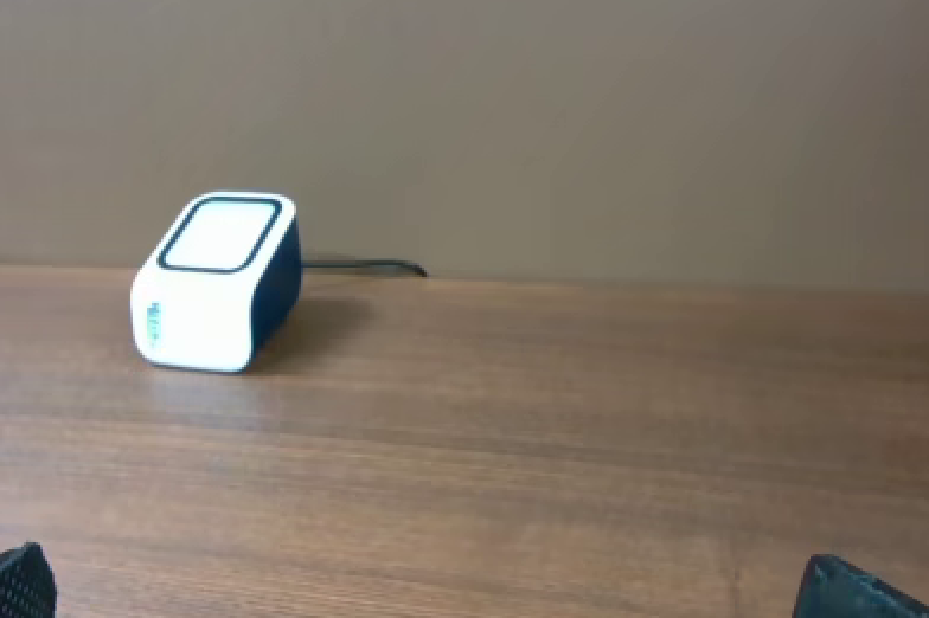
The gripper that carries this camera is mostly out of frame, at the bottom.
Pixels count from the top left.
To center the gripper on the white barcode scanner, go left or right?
left
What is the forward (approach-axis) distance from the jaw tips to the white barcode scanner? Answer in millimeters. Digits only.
390
